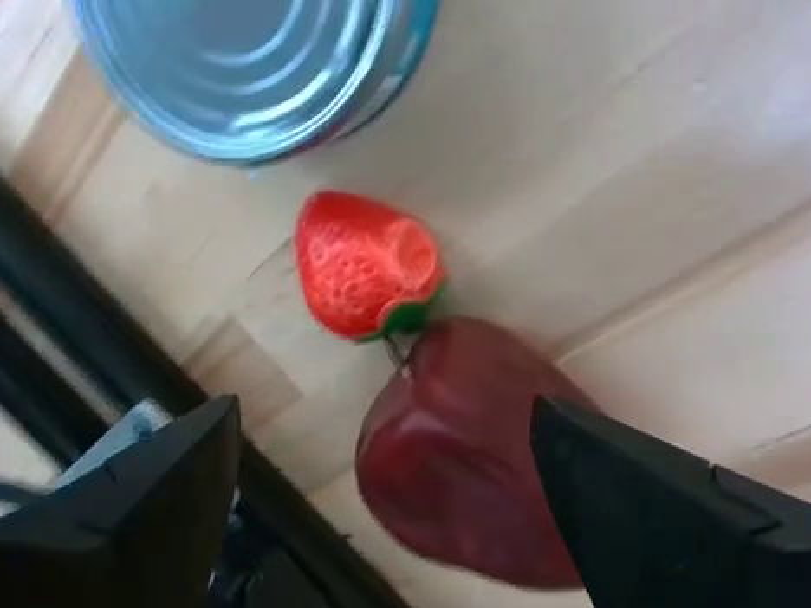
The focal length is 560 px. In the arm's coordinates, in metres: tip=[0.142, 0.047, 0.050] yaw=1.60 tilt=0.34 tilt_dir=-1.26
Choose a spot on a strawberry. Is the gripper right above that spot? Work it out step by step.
Strawberry: at (364, 248)
Where the gripper would land: (441, 297)
Offset right in the picture ≈ -0.021 m
Offset up in the picture ≈ 0.016 m
Picture right, in the arm's axes = (cos(yaw), sin(yaw)) = (cos(1.60), sin(1.60)) = (-0.029, 1.000)
Picture up, in the arm's axes = (-sin(yaw), cos(yaw)) = (-1.000, -0.029)
Move = offset right × picture right + offset up × picture up = -0.021 × (-0.029, 1.000) + 0.016 × (-1.000, -0.029) = (-0.015, -0.021) m
New position = tip + move = (0.142, 0.047) + (-0.015, -0.021) = (0.127, 0.026) m
Length of the move = √((-0.015)² + (-0.021)²) = 0.026 m
Lined up (within 0.02 m)? 0.026 ≥ 0.02, so no
